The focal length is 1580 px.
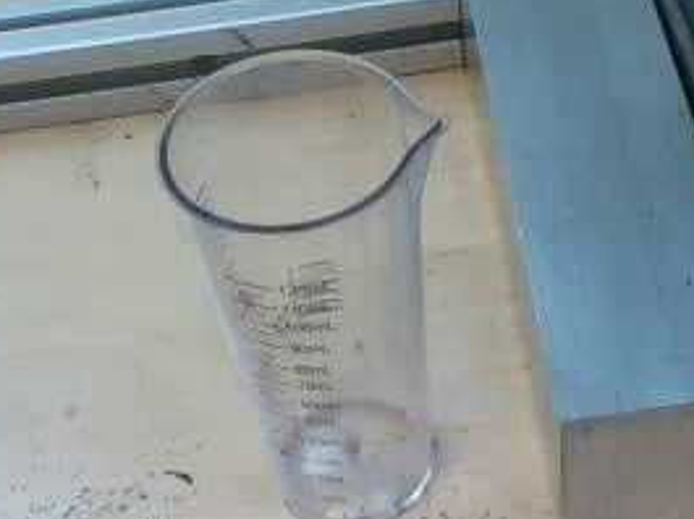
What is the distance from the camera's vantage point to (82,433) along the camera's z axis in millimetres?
425

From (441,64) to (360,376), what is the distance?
0.184 m

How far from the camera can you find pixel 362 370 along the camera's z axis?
0.348 metres

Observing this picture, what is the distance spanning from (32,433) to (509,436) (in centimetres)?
12.6

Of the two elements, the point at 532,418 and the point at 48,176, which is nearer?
the point at 532,418

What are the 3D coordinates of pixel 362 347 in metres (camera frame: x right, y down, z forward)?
(0.003, 0.019, 0.342)

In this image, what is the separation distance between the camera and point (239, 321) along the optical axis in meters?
0.340

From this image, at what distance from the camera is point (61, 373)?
44.1 cm

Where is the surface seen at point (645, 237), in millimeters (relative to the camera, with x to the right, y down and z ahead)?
(72, -5, 378)

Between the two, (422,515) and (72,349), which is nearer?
(422,515)

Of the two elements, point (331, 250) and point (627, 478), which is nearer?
point (331, 250)

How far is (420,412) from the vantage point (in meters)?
0.377

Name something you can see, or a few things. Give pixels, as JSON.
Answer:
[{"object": "clear measuring glass", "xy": [302, 284]}]

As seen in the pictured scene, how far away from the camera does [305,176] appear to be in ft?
1.177

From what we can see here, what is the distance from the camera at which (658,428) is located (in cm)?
34.7

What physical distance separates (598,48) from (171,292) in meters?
0.139

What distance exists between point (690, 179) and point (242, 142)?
116 millimetres

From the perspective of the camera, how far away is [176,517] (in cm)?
40.1
